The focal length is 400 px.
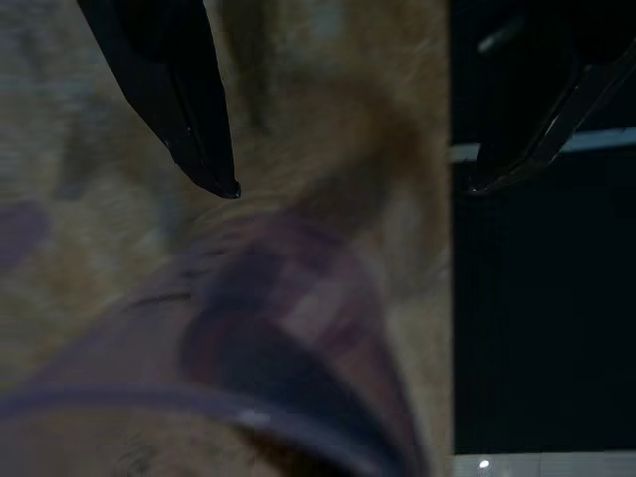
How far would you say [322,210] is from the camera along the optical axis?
0.17m

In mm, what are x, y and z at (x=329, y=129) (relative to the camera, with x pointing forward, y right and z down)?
(153, 4, -45)

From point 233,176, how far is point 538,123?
0.240ft

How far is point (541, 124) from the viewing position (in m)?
0.08

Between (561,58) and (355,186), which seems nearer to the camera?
(561,58)

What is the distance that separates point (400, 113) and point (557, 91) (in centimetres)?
8.1

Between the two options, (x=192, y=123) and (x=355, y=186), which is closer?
(x=192, y=123)

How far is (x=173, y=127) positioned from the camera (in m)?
0.08

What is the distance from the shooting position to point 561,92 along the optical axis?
0.228ft

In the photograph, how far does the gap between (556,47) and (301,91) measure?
3.81 inches

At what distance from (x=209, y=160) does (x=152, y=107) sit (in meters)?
0.02

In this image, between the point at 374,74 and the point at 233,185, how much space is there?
7.3 cm

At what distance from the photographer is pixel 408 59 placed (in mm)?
139

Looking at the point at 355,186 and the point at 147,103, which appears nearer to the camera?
the point at 147,103

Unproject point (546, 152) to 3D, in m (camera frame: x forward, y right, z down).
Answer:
(0.082, 0.048, -0.019)

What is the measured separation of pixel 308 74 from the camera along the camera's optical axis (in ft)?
0.48

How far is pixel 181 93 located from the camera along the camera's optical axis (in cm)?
7.0

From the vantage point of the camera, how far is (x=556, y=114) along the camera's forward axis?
0.07 meters

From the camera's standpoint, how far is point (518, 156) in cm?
8.6

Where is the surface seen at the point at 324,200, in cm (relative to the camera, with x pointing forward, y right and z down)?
(16.4, 0.3, -1.9)
